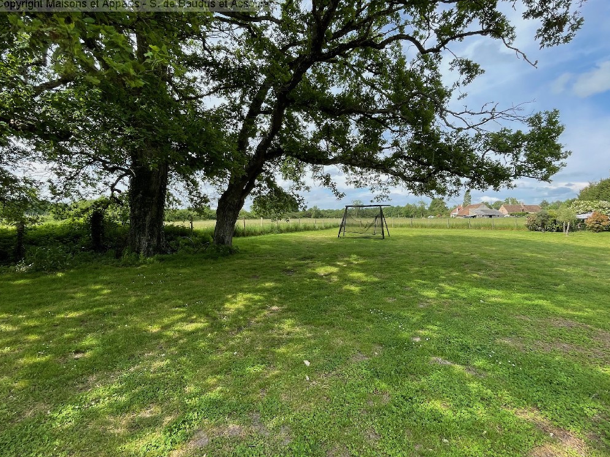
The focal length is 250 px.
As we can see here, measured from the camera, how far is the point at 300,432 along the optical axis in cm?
194

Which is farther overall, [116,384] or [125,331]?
[125,331]

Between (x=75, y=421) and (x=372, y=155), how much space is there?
29.2 ft

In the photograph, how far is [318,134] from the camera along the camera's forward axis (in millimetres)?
9403

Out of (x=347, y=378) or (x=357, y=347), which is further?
(x=357, y=347)

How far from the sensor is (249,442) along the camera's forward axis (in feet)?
6.12

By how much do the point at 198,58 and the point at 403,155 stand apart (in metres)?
7.28

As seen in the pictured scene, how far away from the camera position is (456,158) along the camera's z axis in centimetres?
706

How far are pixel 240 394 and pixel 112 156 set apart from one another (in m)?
6.14

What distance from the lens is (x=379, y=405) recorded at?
222 centimetres

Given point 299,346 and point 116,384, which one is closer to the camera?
point 116,384

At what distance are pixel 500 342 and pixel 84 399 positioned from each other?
15.6 ft

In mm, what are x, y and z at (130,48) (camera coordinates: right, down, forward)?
(-1583, -1636, 2257)

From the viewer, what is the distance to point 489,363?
9.44 ft

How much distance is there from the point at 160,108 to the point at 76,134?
191 centimetres

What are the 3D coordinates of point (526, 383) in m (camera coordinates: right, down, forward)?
(2.24, 1.57, 2.54)

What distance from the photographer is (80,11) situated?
2.20 metres

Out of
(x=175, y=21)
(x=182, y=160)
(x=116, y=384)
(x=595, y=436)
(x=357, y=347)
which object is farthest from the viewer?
(x=182, y=160)

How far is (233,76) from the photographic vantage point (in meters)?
8.16

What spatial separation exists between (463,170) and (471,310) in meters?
4.50

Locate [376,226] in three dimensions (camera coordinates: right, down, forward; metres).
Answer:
(5.38, -0.13, 18.67)

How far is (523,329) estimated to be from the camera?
12.2 ft

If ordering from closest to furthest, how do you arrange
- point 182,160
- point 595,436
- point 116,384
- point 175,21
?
point 595,436, point 116,384, point 175,21, point 182,160
